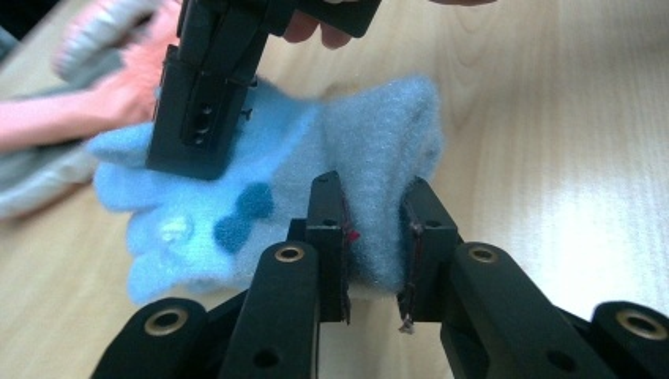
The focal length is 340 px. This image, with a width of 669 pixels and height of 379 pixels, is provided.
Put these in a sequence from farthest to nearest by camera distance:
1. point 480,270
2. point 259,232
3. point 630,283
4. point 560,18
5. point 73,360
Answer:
1. point 560,18
2. point 73,360
3. point 630,283
4. point 259,232
5. point 480,270

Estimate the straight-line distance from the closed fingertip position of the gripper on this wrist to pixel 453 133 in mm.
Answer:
92

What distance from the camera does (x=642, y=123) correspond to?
0.156 metres

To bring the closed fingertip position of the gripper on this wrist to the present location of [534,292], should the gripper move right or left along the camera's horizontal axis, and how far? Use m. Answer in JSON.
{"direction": "right", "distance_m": 0.025}

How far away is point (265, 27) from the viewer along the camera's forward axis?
0.109 metres

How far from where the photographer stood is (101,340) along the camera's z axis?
0.172 metres

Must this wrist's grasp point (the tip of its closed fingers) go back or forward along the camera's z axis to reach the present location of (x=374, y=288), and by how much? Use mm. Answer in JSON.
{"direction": "back", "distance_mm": 32}

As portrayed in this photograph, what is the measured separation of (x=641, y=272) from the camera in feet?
0.418

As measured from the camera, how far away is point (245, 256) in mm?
102

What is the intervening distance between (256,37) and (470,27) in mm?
158

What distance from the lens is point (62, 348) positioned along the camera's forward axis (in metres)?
0.176

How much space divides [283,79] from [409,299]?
0.635 ft

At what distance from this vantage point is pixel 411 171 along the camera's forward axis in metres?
0.091

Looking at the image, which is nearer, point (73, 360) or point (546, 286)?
point (546, 286)

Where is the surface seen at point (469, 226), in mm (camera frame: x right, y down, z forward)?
(60, 16, 153)

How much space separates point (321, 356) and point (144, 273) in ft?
0.251

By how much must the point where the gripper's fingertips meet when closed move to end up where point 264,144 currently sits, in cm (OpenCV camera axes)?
(-3.7, -2.5, 1.8)

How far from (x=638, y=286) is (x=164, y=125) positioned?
182 mm

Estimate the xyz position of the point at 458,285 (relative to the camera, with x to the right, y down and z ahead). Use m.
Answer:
(0.024, 0.019, 0.068)

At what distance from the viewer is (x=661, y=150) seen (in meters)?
0.147

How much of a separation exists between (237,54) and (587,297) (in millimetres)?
154

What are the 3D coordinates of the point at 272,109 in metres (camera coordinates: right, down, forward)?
(-0.025, -0.032, 0.137)

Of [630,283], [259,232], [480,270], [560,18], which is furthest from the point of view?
[560,18]

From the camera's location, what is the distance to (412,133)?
0.091 meters

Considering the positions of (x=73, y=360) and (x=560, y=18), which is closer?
(x=73, y=360)

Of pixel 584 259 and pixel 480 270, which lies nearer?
pixel 480 270

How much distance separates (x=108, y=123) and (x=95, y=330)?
0.117m
